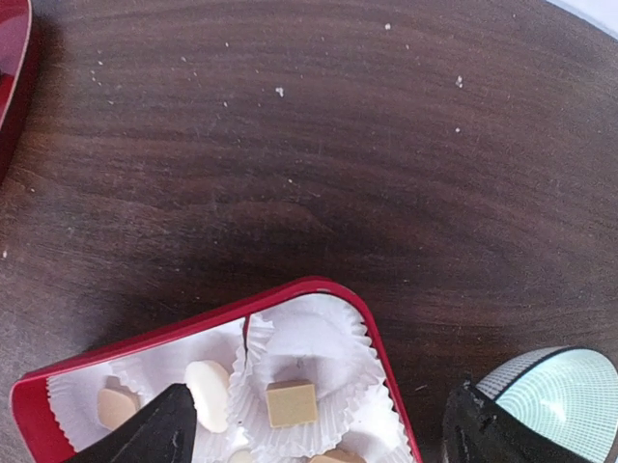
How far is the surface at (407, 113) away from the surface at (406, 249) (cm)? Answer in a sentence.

The distance of the surface at (407, 113) from the surface at (406, 249) is about 8.0 cm.

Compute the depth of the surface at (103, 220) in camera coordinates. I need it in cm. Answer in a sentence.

The z-distance from the camera to the surface at (103, 220) is 16.7 cm.

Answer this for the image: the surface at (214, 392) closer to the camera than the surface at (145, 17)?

Yes.

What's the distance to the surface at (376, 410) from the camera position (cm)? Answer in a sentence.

The z-distance from the camera to the surface at (376, 410) is 13.3 cm.

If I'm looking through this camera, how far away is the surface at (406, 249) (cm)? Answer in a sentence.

The surface at (406, 249) appears at a camera distance of 17.1 cm.

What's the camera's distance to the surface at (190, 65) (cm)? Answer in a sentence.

The distance between the lens and the surface at (190, 65) is 18.0 cm.

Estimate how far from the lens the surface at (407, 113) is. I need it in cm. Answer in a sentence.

The camera sees the surface at (407, 113) at a depth of 18.0 cm.

